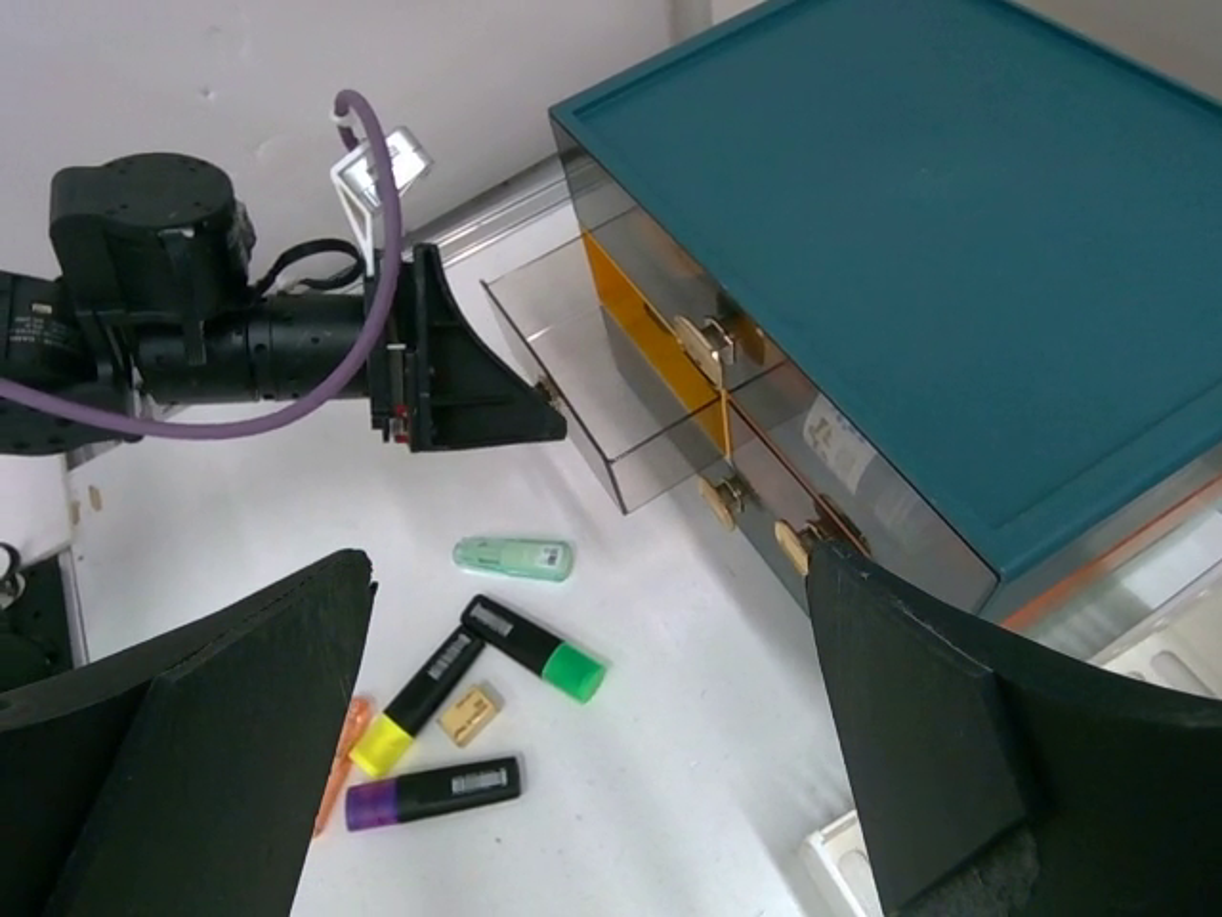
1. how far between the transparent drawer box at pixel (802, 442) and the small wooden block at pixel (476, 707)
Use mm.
270
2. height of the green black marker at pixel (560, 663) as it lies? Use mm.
16
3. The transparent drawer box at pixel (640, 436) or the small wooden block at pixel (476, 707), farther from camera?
transparent drawer box
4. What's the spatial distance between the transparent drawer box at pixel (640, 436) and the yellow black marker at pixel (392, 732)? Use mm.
263
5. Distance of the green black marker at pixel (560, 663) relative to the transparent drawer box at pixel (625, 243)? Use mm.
254
